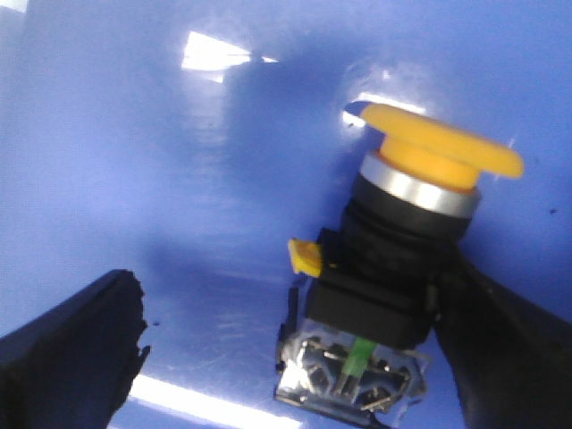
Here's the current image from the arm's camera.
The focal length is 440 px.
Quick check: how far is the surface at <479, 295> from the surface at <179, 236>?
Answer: about 8.2 centimeters
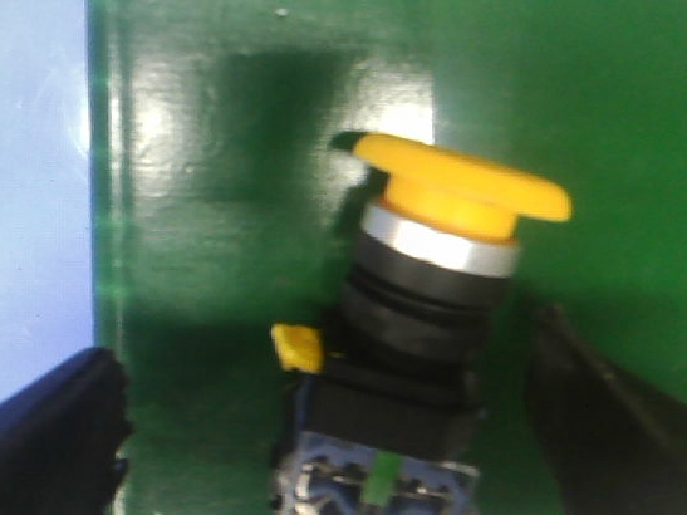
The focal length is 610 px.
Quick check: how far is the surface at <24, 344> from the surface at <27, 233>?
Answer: about 3.5 centimeters
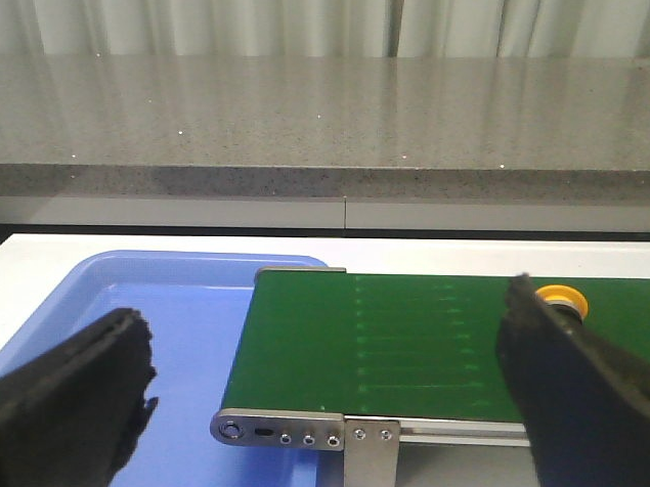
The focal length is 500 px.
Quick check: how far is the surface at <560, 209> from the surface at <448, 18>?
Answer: about 63.7 centimeters
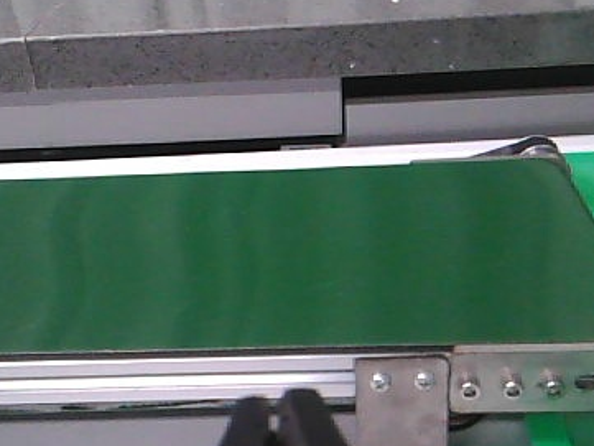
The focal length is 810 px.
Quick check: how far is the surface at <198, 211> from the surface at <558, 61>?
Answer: about 30.4 centimeters
